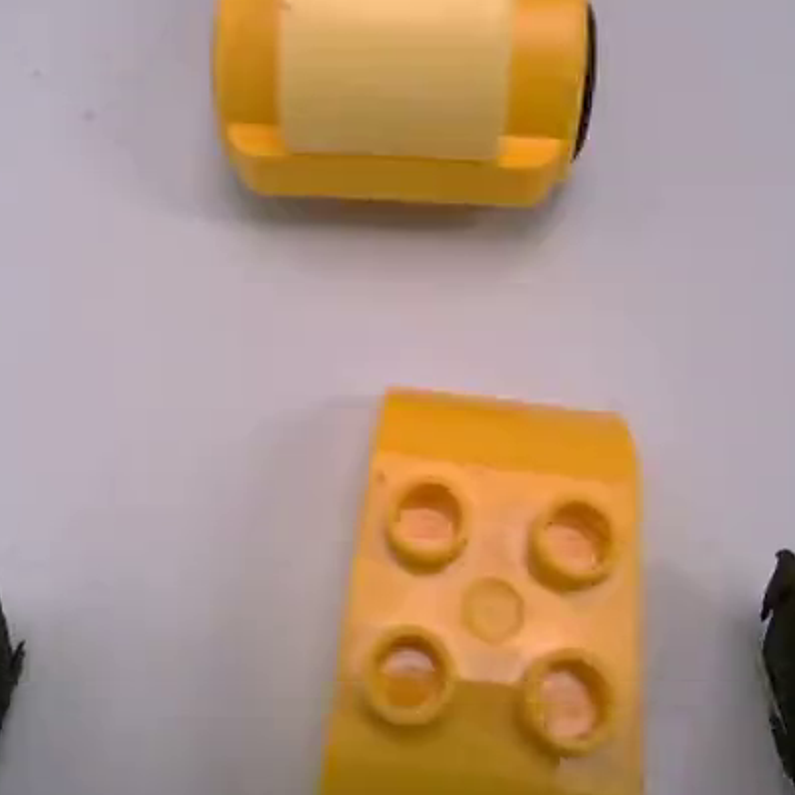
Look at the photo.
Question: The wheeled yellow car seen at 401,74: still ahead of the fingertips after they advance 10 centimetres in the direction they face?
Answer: no

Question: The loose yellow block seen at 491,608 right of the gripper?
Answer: yes

